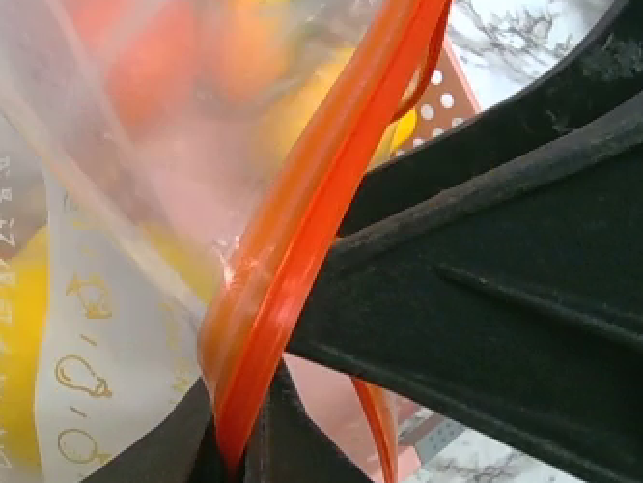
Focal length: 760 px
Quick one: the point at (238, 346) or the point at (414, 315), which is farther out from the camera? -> The point at (414, 315)
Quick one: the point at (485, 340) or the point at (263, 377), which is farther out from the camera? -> The point at (485, 340)
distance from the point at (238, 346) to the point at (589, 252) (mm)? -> 59 mm
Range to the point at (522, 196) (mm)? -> 125 mm
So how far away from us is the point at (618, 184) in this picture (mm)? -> 122 mm
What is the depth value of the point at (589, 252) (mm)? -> 124 mm
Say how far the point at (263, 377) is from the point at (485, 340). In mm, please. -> 43 mm
